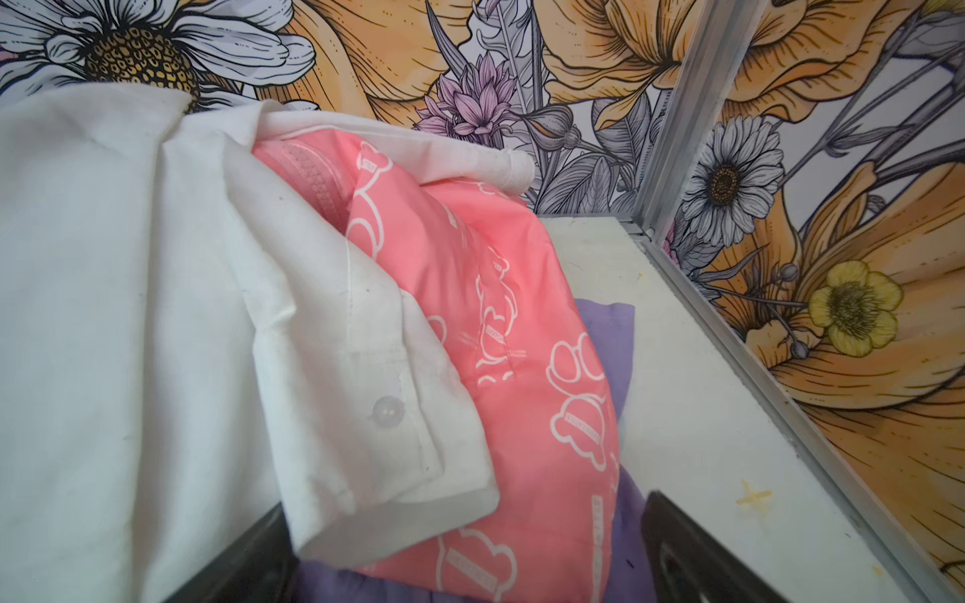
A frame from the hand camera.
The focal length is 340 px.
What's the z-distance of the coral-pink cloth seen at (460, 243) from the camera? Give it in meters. 0.18 meters
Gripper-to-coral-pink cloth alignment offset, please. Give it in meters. 0.00 meters left, 0.04 meters up
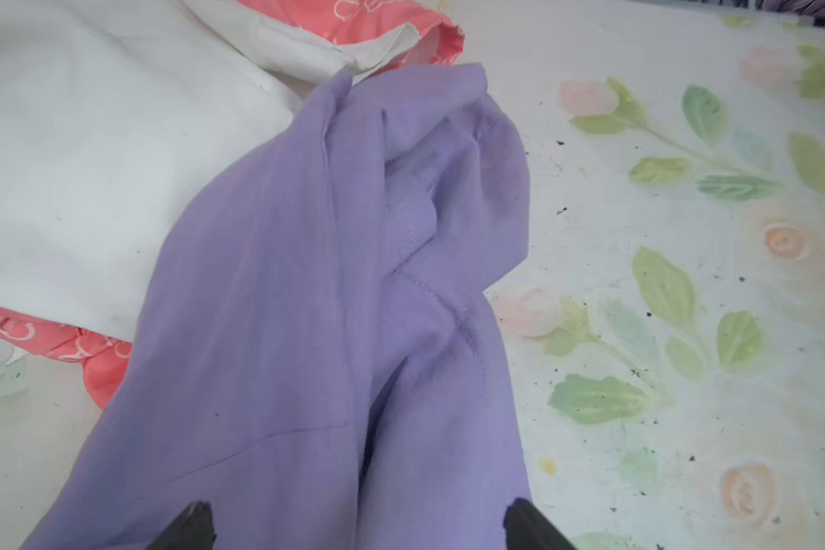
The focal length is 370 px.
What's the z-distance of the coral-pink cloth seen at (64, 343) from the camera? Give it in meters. 0.22 meters
